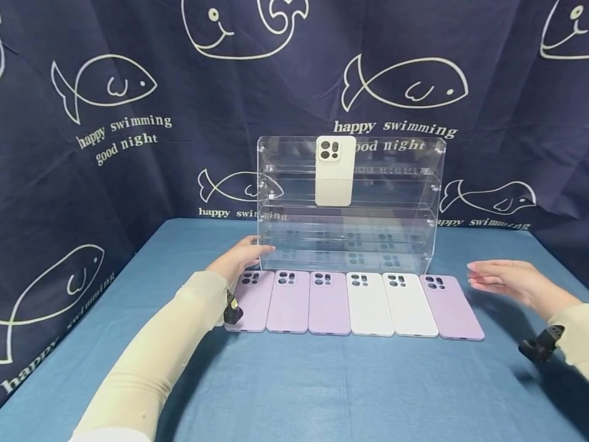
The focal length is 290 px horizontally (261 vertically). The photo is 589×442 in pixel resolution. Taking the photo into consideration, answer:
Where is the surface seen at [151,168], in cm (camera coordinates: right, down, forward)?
(-37.1, -15.1, 75.1)

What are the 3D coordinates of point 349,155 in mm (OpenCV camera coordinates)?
(106, -139, 554)

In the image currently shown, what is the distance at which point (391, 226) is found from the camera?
74.9cm

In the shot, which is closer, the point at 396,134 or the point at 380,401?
the point at 380,401

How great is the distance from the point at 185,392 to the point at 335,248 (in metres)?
0.425

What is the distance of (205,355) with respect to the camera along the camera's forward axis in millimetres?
480

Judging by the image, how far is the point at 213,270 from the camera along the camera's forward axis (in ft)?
1.596

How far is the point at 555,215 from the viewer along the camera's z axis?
0.662 m

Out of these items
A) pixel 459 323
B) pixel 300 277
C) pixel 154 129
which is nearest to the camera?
pixel 459 323

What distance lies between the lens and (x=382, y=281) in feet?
1.966

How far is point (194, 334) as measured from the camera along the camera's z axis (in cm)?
40.1

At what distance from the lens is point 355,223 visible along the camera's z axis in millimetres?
768

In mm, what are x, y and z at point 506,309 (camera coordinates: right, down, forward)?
(400, 186, 540)

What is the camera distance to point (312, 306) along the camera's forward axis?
55.2cm

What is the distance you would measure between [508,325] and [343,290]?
0.298 metres

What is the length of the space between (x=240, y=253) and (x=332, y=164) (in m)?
0.260

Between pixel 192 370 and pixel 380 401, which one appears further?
pixel 192 370

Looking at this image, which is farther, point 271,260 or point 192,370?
point 271,260

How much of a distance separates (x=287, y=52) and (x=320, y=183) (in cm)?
27.5

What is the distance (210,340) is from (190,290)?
141 mm

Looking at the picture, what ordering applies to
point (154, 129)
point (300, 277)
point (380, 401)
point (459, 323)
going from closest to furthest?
point (380, 401) → point (459, 323) → point (300, 277) → point (154, 129)

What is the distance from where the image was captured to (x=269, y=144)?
0.867m

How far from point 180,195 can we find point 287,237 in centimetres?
33.6
